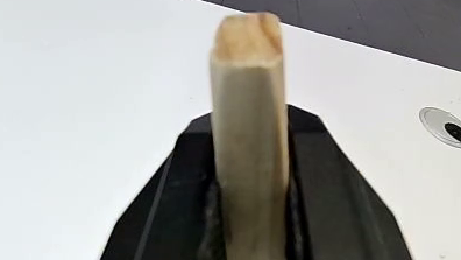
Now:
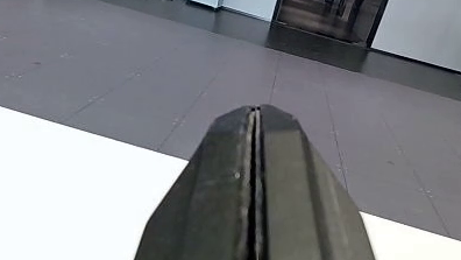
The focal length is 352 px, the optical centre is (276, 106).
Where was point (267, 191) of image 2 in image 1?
on the gripper
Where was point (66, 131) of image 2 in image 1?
out of view
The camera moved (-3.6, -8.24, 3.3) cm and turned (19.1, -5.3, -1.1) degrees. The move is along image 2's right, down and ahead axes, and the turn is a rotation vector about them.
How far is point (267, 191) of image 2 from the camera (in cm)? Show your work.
In image 1: it moves with the camera, so can't triangulate
Depth ≈ 6.5 cm
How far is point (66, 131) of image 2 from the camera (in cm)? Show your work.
In image 1: out of view, so can't triangulate
Depth ≈ 46.0 cm
